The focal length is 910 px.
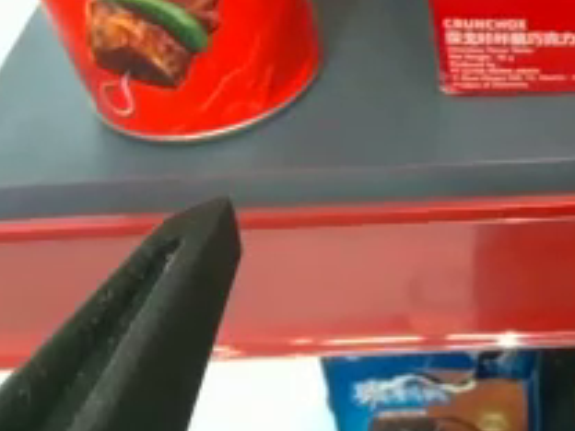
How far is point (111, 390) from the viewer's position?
0.320 ft

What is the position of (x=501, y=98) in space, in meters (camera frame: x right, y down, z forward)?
(0.053, -0.029, 0.222)

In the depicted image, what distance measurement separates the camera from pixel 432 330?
0.713 feet

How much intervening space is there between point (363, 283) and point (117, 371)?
122 mm

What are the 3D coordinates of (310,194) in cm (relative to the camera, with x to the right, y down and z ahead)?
(0.7, -0.5, 22.2)

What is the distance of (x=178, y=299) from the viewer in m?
0.11

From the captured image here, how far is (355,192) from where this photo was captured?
21.8cm

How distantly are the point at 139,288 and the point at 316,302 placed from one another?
0.362 ft

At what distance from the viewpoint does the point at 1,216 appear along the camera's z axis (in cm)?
24.4

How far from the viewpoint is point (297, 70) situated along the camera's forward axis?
238 mm

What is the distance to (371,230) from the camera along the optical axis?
212 mm

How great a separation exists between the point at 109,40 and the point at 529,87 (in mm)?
97

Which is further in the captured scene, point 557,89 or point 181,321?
point 557,89

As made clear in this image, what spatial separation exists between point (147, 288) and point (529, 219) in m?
0.11

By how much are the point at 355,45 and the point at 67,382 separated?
6.66 inches

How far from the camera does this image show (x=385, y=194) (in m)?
0.22

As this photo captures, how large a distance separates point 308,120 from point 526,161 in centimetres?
5.7

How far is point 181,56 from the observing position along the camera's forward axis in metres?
0.23

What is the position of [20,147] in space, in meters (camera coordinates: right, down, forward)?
(-0.063, -0.016, 0.250)
